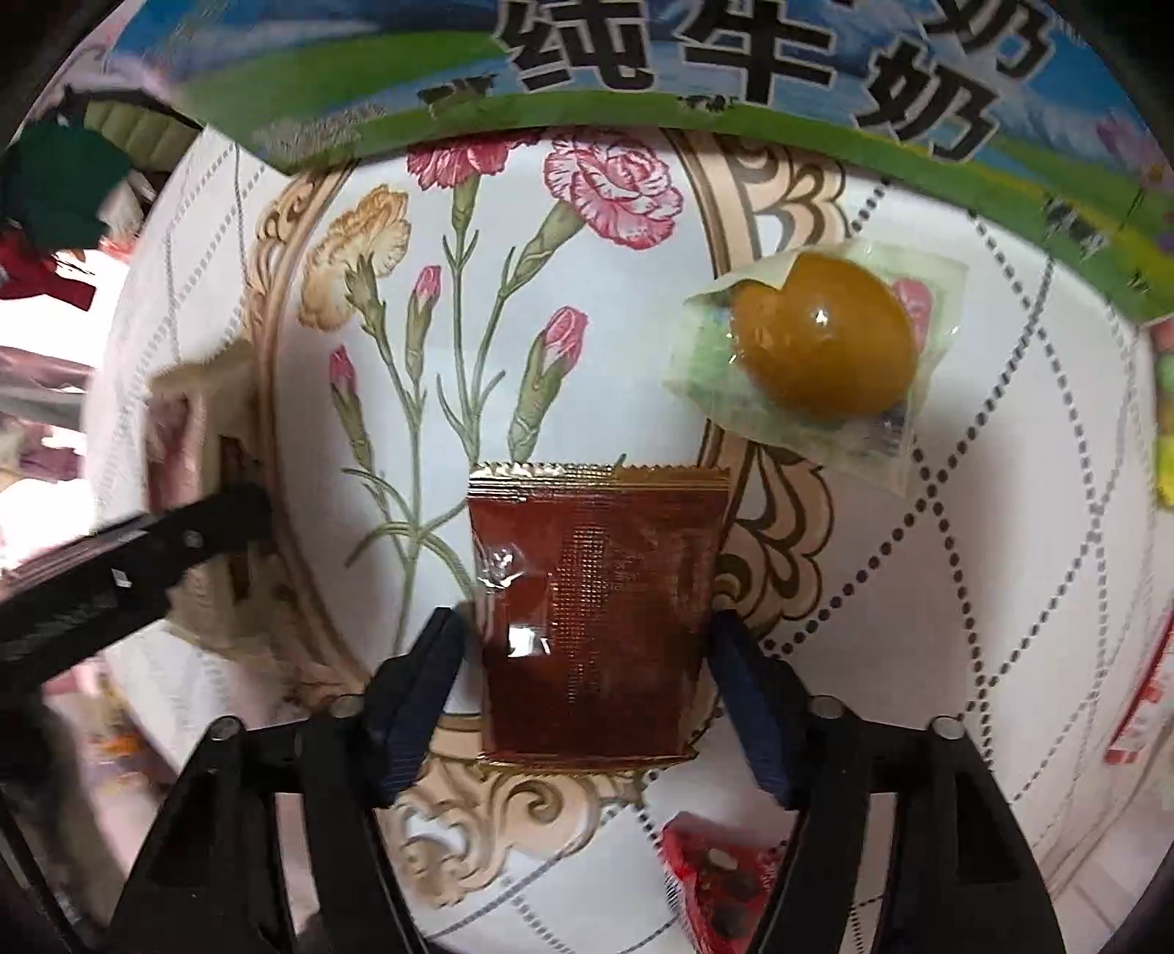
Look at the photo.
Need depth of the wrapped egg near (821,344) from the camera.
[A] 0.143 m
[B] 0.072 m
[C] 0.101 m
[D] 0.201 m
B
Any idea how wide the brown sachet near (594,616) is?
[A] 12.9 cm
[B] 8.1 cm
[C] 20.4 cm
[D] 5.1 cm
D
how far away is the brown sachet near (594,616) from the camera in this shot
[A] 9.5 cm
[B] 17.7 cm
A
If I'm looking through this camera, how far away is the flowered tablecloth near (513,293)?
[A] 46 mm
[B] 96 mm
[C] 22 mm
B
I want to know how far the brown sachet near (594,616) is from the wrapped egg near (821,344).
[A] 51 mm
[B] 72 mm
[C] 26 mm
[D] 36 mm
B
